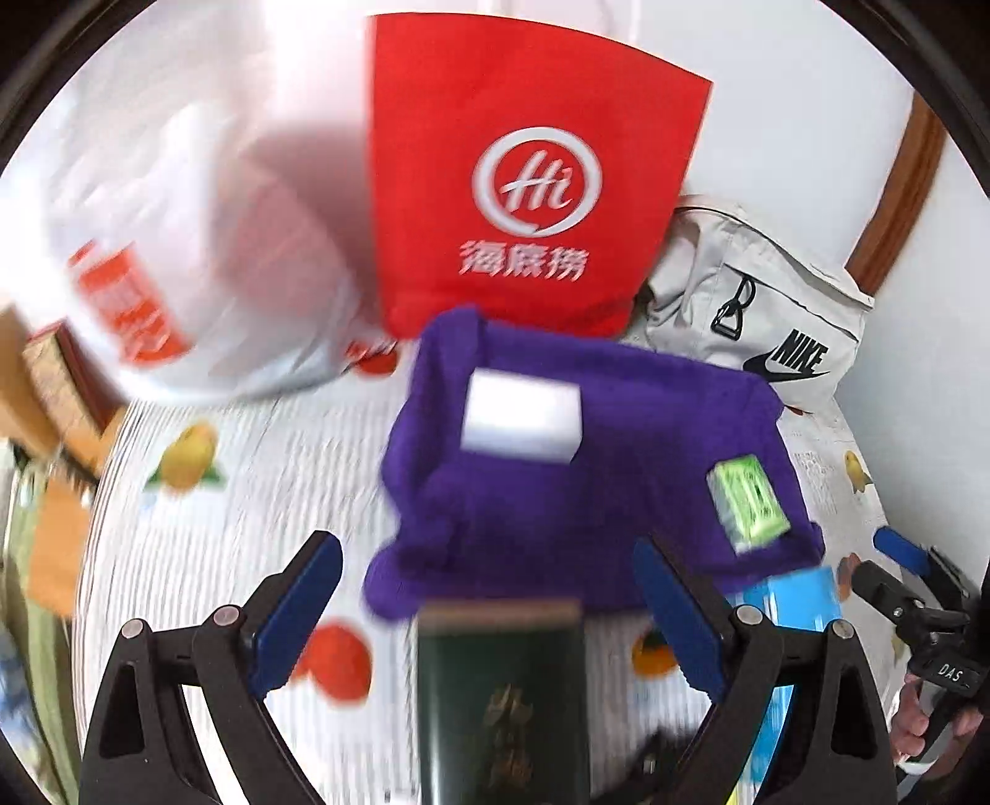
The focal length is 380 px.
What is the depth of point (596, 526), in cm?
24.7
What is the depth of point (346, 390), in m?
0.29
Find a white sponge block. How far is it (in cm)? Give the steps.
Location: (513, 415)
Endpoints: (465, 408), (581, 425)
Span in the image = sqrt((581 - 465)**2 + (425 - 408)**2) = 117 px
Actual span ~ 8.0 cm
Distance from the camera = focal length * actual span / span in the image = 380 * 8.0 / 117 = 26.0 cm
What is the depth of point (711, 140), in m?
0.26
